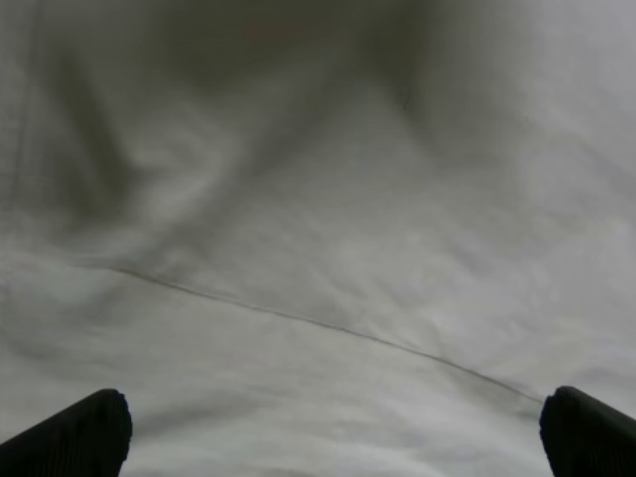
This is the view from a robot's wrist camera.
Prompt: The white fabric seen at x=326, y=216: how far in front of the fingers, along the direction the hand points? A rough figure will do. Spell it out.
Response: Seven centimetres

